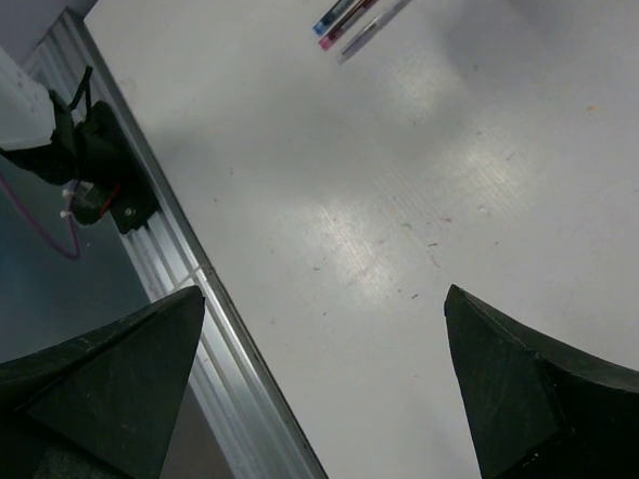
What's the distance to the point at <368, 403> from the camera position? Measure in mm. About 416mm.
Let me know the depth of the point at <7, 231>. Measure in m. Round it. About 0.71m.
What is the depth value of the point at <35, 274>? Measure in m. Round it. About 0.66m.
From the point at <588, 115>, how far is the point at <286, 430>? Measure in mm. About 419mm.
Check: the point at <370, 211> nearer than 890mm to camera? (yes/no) Yes.
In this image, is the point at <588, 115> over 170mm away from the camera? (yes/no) Yes.
